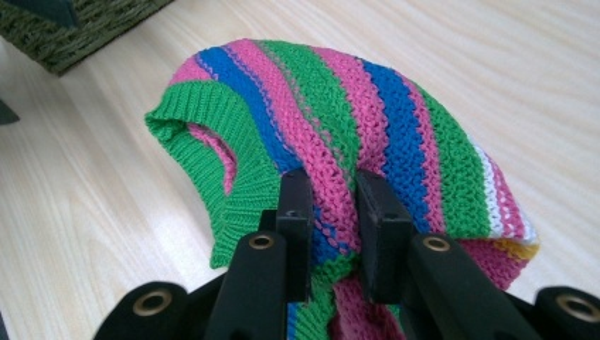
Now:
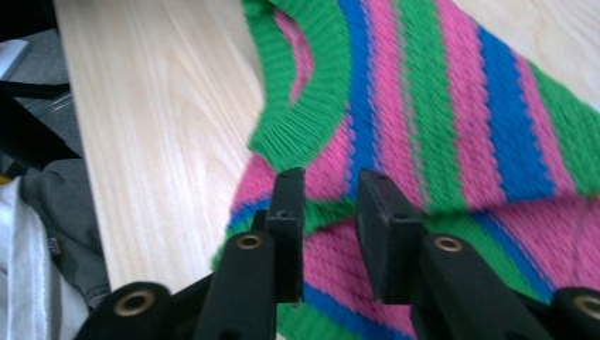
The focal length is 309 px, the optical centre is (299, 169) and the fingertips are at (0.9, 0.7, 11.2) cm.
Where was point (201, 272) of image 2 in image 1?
out of view
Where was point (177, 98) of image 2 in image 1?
[83, 236]
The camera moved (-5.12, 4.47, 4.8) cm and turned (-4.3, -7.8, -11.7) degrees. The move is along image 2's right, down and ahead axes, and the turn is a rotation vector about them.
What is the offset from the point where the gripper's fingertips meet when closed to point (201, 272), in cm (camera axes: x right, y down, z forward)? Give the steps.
Match in image 1: out of view, so can't triangulate
Depth ≈ 14.1 cm
Right of the camera = (x - centre x) · depth / focal length = (201 - 299) · 14.1 / 309 = -4.5 cm
Down from the camera = (y - centre y) · depth / focal length = (272 - 169) · 14.1 / 309 = 4.7 cm
Offset = (right, down, depth) - fingertips = (-4.5, 4.7, 14.1) - (0.9, 0.7, 11.2) = (-5.4, 4.0, 2.9) cm
Would the fingertips close on that exact spot? no
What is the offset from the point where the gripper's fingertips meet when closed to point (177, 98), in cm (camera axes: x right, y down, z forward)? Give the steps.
Match in image 1: (83, 236)
Lens distortion: small
Without the rotation = (83, 236) rotated by (4.3, 7.8, 11.7) degrees = (136, 171)
Parallax in y = 171 - 98 = 73 px
Pixels from centre = 171 - 169 = 2 px
Depth = (focal length · move down - pixels from centre · move ahead) / parallax = (309 · 4.47 - 2 · 4.8) / 73 = (1381.23 - 9.6) / 73 = 1371.63 / 73 = 18.8 cm
Right of the camera = (x - centre x) · depth / focal length = (177 - 299) · 18.8 / 309 = -7.4 cm
Down from the camera = (y - centre y) · depth / focal length = (98 - 169) · 18.8 / 309 = -4.3 cm
Offset = (right, down, depth) - fingertips = (-7.4, -4.3, 18.8) - (0.9, 0.7, 11.2) = (-8.3, -5.0, 7.6) cm
Would the fingertips close on that exact spot? no
